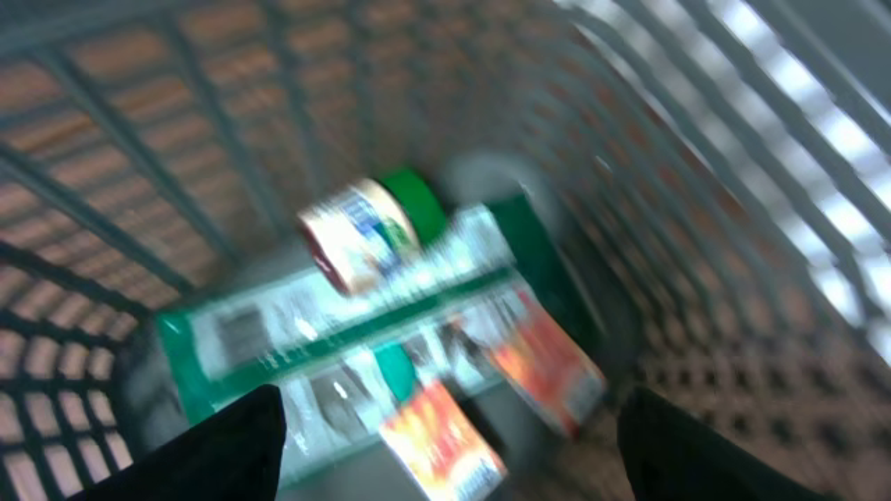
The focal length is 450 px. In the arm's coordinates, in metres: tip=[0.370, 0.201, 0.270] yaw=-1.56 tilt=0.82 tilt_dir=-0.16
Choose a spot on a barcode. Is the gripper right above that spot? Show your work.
Barcode: at (483, 479)
Where the gripper would land: (383, 415)
Error right in the image ≈ 0.069 m
Error up in the image ≈ -0.041 m
Image right, in the arm's axes = (cos(yaw), sin(yaw)) = (cos(-1.56), sin(-1.56)) = (0.011, -1.000)
Image up, in the arm's axes = (-sin(yaw), cos(yaw)) = (1.000, 0.011)
Move = error right * image right + error up * image up = 0.069 * (0.011, -1.000) + (-0.041) * (1.000, 0.011) = (-0.040, -0.069) m
Goal = tip + move = (0.370, 0.201) + (-0.040, -0.069) = (0.330, 0.132) m
Distance to move = sqrt((-0.040)^2 + (-0.069)^2) = 0.080 m
Lined up (within 0.02 m)? 0.080 >= 0.02, so no
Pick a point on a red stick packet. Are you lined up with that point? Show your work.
Red stick packet: at (450, 459)
Where the gripper would land: (383, 415)
Error right in the image ≈ 0.046 m
Error up in the image ≈ -0.028 m
Image right, in the arm's axes = (cos(yaw), sin(yaw)) = (cos(-1.56), sin(-1.56)) = (0.011, -1.000)
Image up, in the arm's axes = (-sin(yaw), cos(yaw)) = (1.000, 0.011)
Move = error right * image right + error up * image up = 0.046 * (0.011, -1.000) + (-0.028) * (1.000, 0.011) = (-0.027, -0.046) m
Goal = tip + move = (0.370, 0.201) + (-0.027, -0.046) = (0.343, 0.155) m
Distance to move = sqrt((-0.027)^2 + (-0.046)^2) = 0.053 m
Lined up (within 0.02 m)? 0.053 >= 0.02, so no
